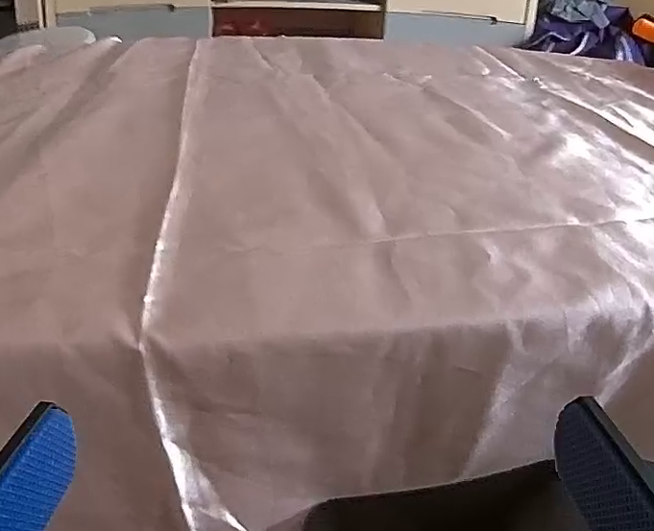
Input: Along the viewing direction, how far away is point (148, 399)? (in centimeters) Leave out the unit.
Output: 23.9
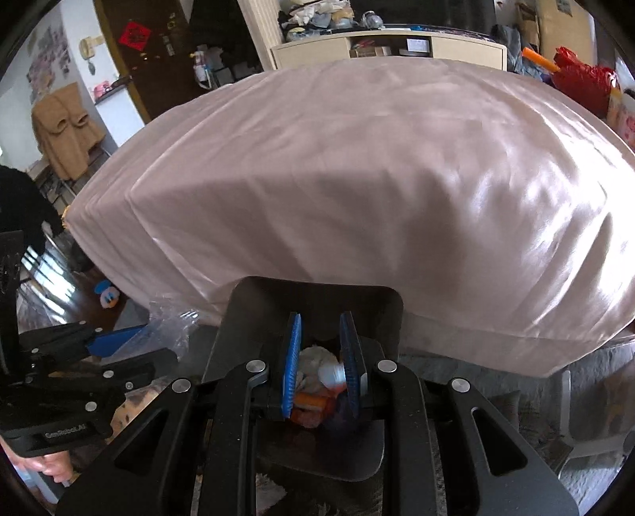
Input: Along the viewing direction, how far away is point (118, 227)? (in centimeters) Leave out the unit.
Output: 23.3
